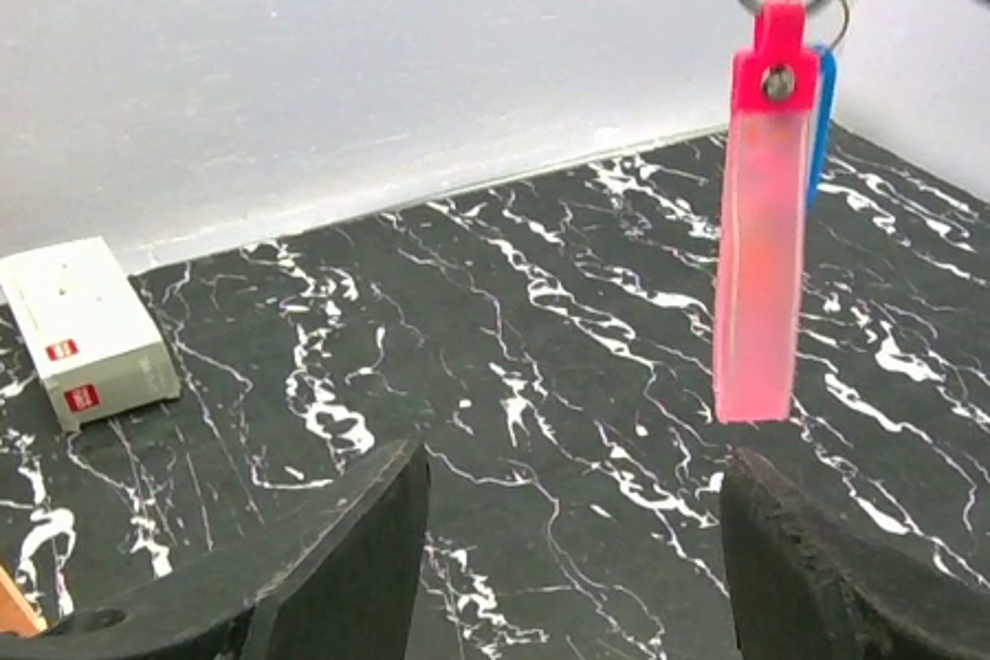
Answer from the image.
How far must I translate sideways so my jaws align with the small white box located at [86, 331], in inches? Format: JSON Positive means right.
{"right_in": -9}
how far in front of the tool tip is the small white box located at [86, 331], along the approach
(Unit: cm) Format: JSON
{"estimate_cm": 19}
